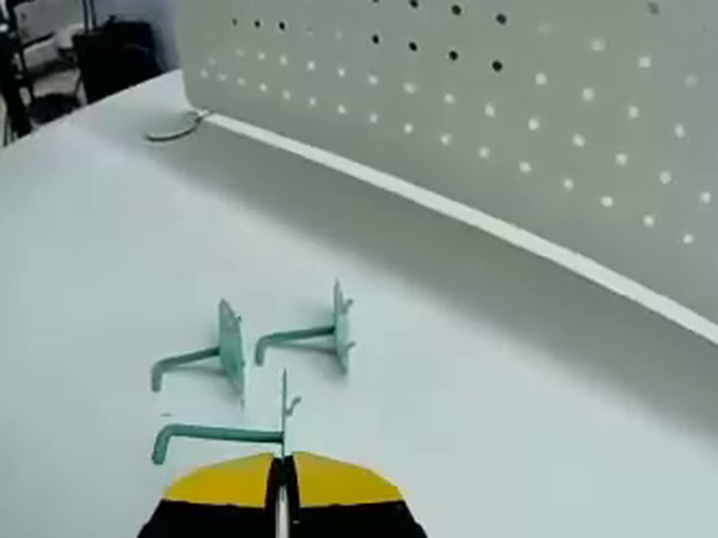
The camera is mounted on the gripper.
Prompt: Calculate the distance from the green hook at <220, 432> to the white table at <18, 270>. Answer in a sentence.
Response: The distance of the green hook at <220, 432> from the white table at <18, 270> is about 189 millimetres.

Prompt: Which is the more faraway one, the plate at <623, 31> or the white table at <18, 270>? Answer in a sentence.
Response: In this photo, of the plate at <623, 31> and the white table at <18, 270>, the more distant one is the white table.

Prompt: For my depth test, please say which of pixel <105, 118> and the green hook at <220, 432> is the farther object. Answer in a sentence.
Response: Looking at pixel <105, 118> and the green hook at <220, 432>, the one further back is pixel <105, 118>.

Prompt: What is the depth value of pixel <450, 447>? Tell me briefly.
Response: Pixel <450, 447> lies at roughly 173 millimetres from the camera.

